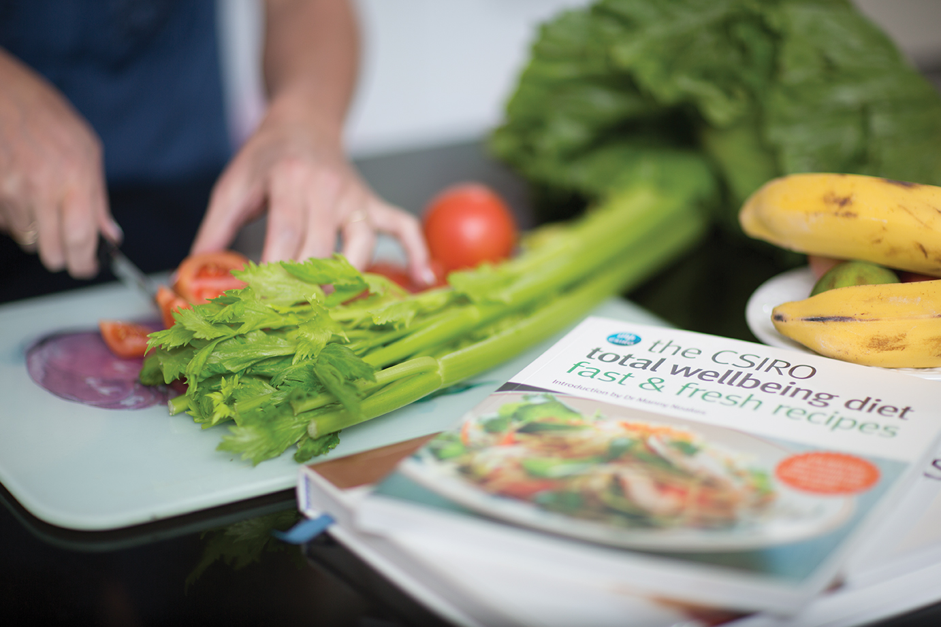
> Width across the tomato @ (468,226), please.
approximately 73 millimetres
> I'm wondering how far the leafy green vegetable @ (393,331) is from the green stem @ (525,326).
approximately 99 millimetres
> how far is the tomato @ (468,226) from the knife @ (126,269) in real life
approximately 253 millimetres
